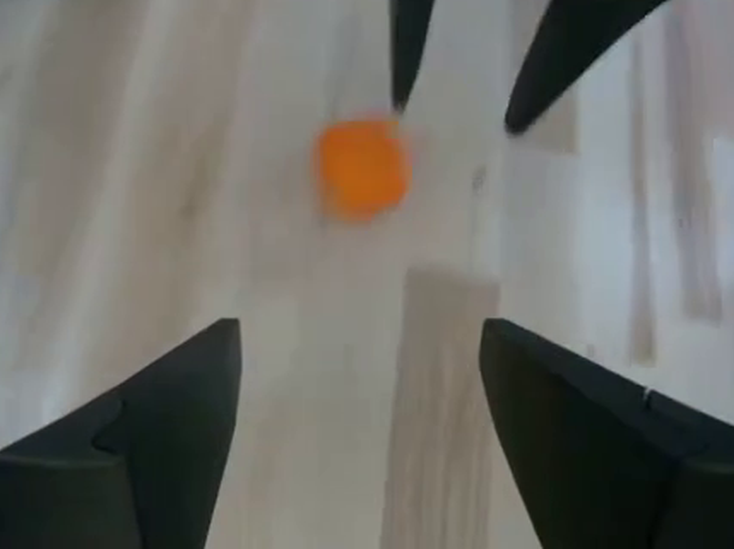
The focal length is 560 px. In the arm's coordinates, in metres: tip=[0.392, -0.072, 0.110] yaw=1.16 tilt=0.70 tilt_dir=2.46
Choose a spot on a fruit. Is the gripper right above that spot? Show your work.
Fruit: at (361, 165)
Where the gripper would land: (281, 389)
Offset right in the image ≈ 0.028 m
Offset up in the image ≈ 0.090 m
Image right, in the arm's axes = (cos(yaw), sin(yaw)) = (cos(1.16), sin(1.16)) = (0.399, 0.917)
Image up, in the arm's axes = (-sin(yaw), cos(yaw)) = (-0.917, 0.399)
Move = offset right × image right + offset up × image up = 0.028 × (0.399, 0.917) + 0.090 × (-0.917, 0.399) = (-0.071, 0.062) m
Target = tip + move = (0.392, -0.072) + (-0.071, 0.062) = (0.321, -0.010) m
Length of the move = √((-0.071)² + 0.062²) = 0.094 m
Lined up (within 0.02 m)? 0.094 ≥ 0.02, so no
